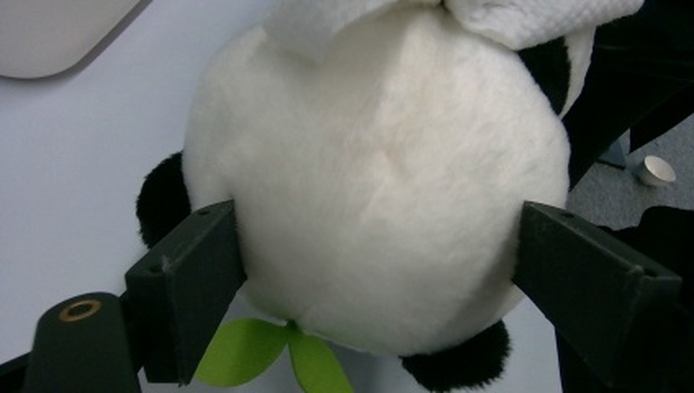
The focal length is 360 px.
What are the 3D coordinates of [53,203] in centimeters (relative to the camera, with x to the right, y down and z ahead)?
(-14.4, 0.4, 17.3)

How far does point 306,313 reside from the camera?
9.2cm

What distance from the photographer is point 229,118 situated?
0.092m

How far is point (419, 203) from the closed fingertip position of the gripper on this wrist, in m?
0.036

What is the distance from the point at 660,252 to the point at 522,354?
0.746ft

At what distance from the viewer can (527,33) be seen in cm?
10.1

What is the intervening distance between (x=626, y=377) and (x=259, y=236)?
0.080 meters

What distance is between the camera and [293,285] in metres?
0.090

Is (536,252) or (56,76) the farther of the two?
(56,76)

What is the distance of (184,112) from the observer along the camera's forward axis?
217 millimetres

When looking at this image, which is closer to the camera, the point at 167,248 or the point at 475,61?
the point at 167,248

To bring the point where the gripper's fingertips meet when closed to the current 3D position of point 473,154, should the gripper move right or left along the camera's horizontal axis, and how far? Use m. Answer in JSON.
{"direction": "right", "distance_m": 0.019}

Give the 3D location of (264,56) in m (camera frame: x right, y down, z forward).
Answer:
(-0.024, -0.041, 0.103)

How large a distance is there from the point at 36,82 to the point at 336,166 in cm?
22.2

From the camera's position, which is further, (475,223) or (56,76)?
(56,76)

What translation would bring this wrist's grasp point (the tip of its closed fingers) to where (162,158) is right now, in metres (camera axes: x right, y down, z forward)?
(-0.113, -0.029, 0.085)

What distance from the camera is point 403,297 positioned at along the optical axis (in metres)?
0.094

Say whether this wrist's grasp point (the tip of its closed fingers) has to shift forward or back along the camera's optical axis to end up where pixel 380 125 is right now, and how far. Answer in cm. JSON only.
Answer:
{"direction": "back", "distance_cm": 2.3}

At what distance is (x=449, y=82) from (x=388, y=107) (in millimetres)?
19

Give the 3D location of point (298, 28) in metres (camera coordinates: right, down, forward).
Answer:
(-0.013, -0.046, 0.096)

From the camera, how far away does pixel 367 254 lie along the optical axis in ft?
0.269

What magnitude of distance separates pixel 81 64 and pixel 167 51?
5.1 cm

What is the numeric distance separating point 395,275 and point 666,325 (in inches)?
1.92

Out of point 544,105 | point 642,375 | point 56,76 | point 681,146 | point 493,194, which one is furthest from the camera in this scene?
point 681,146

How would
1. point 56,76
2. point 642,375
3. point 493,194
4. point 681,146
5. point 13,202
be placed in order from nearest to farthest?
point 642,375 → point 493,194 → point 13,202 → point 56,76 → point 681,146

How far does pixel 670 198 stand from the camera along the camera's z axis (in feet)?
4.321

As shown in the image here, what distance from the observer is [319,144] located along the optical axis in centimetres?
9.4
